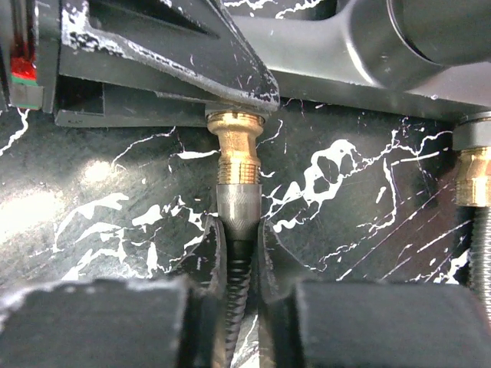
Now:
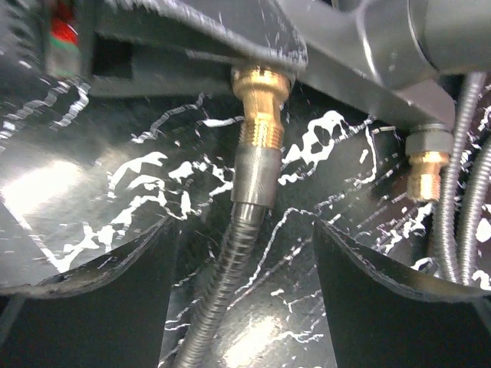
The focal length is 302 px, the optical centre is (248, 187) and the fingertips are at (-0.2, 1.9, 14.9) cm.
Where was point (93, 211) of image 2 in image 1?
[31, 271]
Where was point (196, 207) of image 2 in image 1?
[167, 263]
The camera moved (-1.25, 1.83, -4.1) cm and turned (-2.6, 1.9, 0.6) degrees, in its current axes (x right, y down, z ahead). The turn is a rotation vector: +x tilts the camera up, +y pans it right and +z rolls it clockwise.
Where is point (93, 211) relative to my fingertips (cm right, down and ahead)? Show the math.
Same point in image 1: (31, 271)
Lens distortion: small
Corrected for the turn = (31, 271) rotated by (2.6, -1.9, -0.6) degrees = (19, 261)
Disparity in x = 19 - 93 = -74 px
Pixels from centre = 19 - 248 = -229 px
Depth = (focal length * move right - pixels from centre * move ahead) / disparity = (302 * (-1.25) - (-229) * (-4.1)) / (-74) = (-377.5 - 938.9) / (-74) = -1316.4 / (-74) = 17.8 cm
Right of the camera = (x - centre x) * depth / focal length = (93 - 248) * 17.8 / 302 = -9.1 cm
Down from the camera = (y - centre y) * depth / focal length = (211 - 187) * 17.8 / 302 = 1.4 cm
Offset = (right, down, depth) - fingertips = (-9.1, 1.4, 17.8) - (-0.2, 1.9, 14.9) = (-8.9, -0.5, 2.9) cm
If I closed now, would that point be between the fingertips? no
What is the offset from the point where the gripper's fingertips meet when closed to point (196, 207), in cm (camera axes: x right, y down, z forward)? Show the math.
Same point in image 1: (167, 263)
Lens distortion: small
Corrected for the turn = (167, 263) rotated by (2.6, -1.9, -0.6) degrees = (158, 250)
Disparity in y = 250 - 207 = 43 px
Pixels from centre = 250 - 187 = 63 px
Depth = (focal length * move down - pixels from centre * move ahead) / disparity = (302 * 1.83 - 63 * (-4.1)) / 43 = (552.66 - (-258.3)) / 43 = 810.96 / 43 = 18.9 cm
Right of the camera = (x - centre x) * depth / focal length = (196 - 248) * 18.9 / 302 = -3.3 cm
Down from the camera = (y - centre y) * depth / focal length = (207 - 187) * 18.9 / 302 = 1.3 cm
Offset = (right, down, depth) - fingertips = (-3.3, 1.3, 18.9) - (-0.2, 1.9, 14.9) = (-3.1, -0.6, 4.0) cm
If I closed now, would that point be between the fingertips? no
